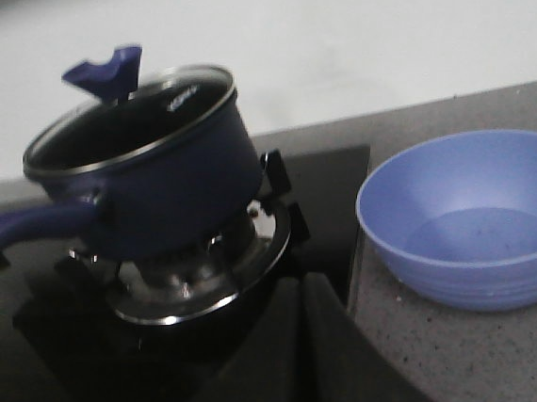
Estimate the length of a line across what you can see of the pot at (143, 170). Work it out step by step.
Physical span ≈ 18.0 cm
Edge pixels: (31, 143), (261, 167)
Span in the image = √((261 - 31)² + (167 - 143)²) = 231 px
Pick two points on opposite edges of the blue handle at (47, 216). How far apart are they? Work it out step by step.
Physical span ≈ 1.9 cm
Edge pixels: (45, 205), (51, 237)
Span in the image = √((51 - 45)² + (237 - 205)²) = 33 px
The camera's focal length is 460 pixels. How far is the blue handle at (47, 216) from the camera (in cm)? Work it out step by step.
Depth = focal length · physical span / span in the image = 460 · 1.9 / 33 = 26.5 cm
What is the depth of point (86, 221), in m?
0.29
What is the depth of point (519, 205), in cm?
33.8
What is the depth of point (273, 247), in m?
0.40
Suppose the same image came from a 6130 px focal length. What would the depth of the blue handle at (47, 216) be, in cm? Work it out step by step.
Depth = focal length · physical span / span in the image = 6130 · 1.9 / 33 = 352.9 cm
